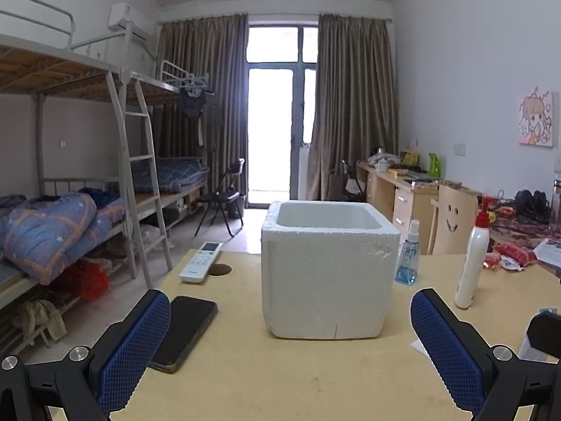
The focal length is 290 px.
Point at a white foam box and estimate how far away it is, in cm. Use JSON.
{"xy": [328, 255], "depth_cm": 34.4}
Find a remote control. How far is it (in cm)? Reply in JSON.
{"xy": [197, 268], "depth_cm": 53.8}
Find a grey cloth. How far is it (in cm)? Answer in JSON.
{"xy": [357, 97], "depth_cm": 352.3}
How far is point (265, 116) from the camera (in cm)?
381.8
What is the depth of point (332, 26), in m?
3.33
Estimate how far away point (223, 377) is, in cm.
29.8
